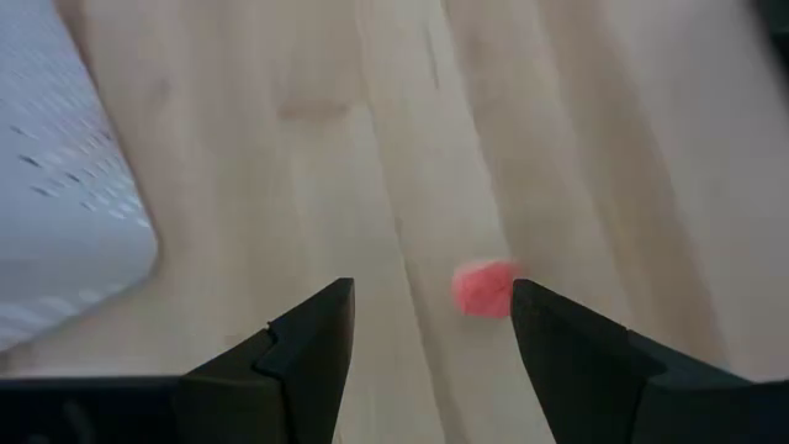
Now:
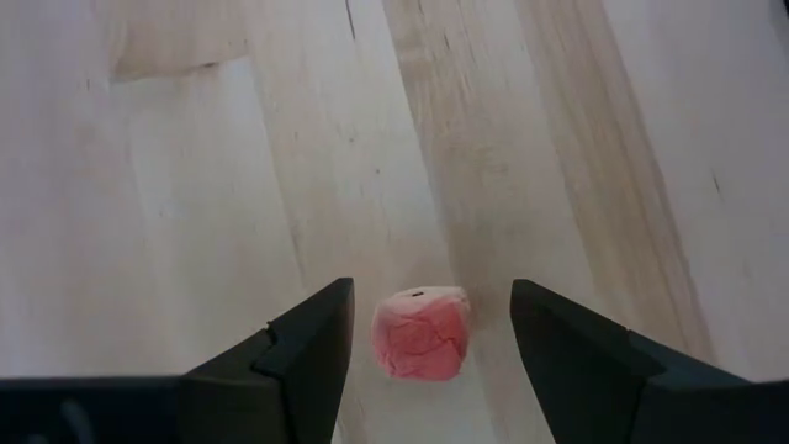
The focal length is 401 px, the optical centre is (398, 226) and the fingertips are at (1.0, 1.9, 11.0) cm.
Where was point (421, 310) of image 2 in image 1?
[484, 274]
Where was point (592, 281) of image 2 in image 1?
[610, 258]
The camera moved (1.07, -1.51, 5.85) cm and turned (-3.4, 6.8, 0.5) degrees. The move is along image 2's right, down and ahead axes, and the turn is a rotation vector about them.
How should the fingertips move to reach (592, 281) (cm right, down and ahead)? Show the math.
Same point in image 1: (610, 258)
Lens distortion: small
Corrected for the turn = (610, 258) rotated by (3.4, -6.8, -0.5) degrees = (552, 232)
Disparity in y = 232 − 281 = -49 px
Pixels from centre = 232 − 226 = 6 px
Depth = (focal length × move down − pixels from centre × move ahead) / disparity = (401 × (-1.51) − 6 × 5.85) / (-49) = (-605.51 − 35.1) / (-49) = -640.61 / (-49) = 13.1 cm
Right of the camera = (x − centre x) × depth / focal length = (592 − 398) × 13.1 / 401 = 6.3 cm
Down from the camera = (y − centre y) × depth / focal length = (281 − 226) × 13.1 / 401 = 1.8 cm
From the fingertips = (right, down, depth) − fingertips = (6.3, 1.8, 13.1) − (1.0, 1.9, 11.0) = (5.3, -0.1, 2.1) cm
Would the fingertips close on that exact spot? no
